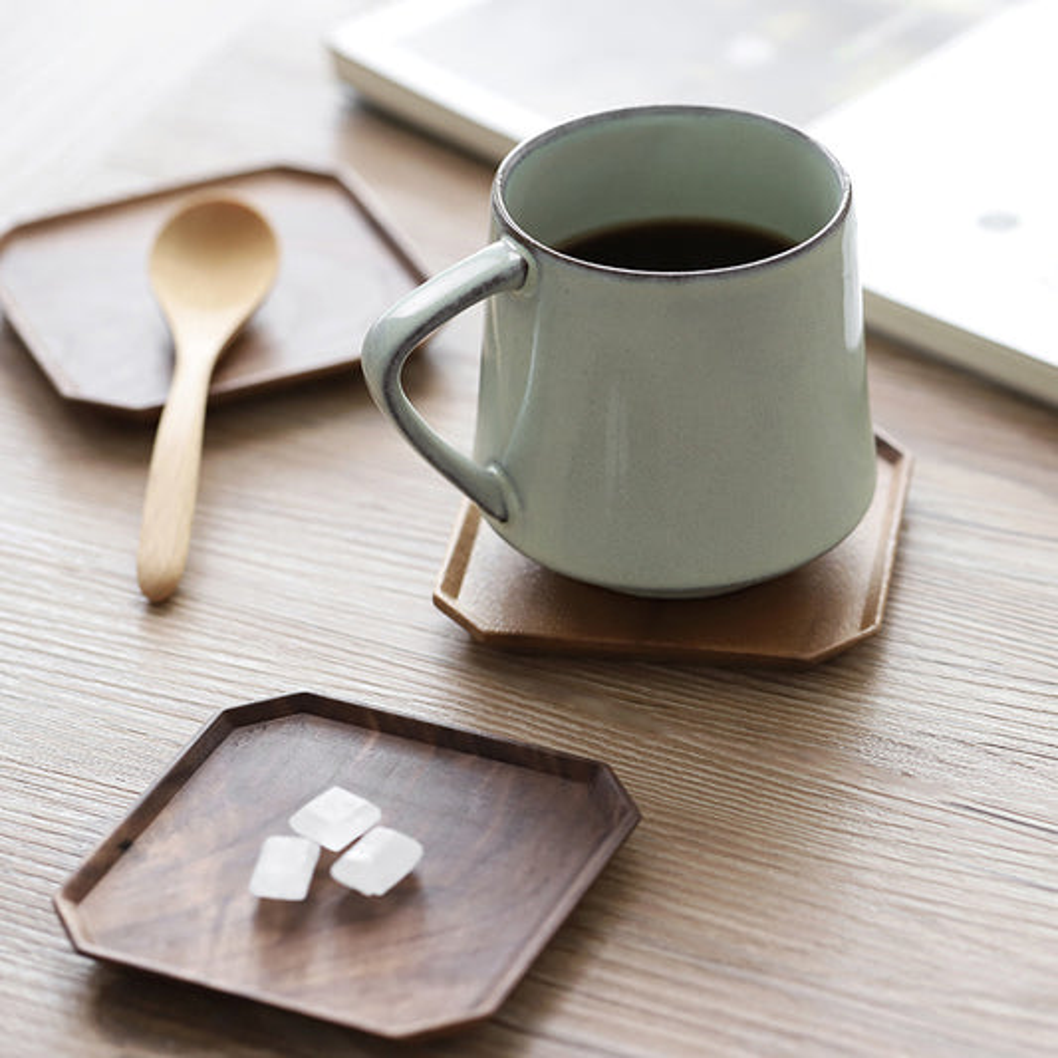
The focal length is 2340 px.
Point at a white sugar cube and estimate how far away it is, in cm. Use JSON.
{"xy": [334, 818], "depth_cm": 48.8}
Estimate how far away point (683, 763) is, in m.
0.514
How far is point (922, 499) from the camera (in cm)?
58.3
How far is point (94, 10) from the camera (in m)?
0.844
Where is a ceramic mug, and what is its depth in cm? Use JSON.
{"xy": [658, 360], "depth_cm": 49.3}
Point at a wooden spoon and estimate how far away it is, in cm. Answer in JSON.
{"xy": [201, 326], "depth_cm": 63.0}
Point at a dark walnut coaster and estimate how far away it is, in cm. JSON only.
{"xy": [338, 933], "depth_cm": 46.9}
